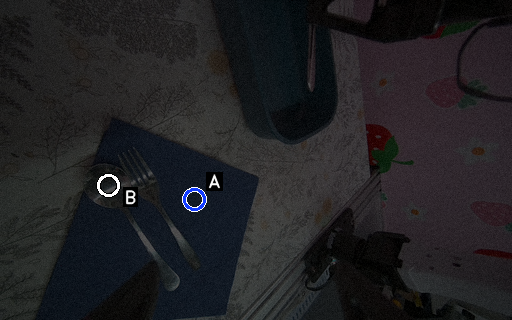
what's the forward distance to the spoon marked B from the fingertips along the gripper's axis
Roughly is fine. approx. 87 mm
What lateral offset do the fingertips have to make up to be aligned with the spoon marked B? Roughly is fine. left 133 mm
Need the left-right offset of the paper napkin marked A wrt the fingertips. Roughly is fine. left 68 mm
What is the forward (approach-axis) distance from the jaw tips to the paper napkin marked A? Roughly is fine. approx. 131 mm
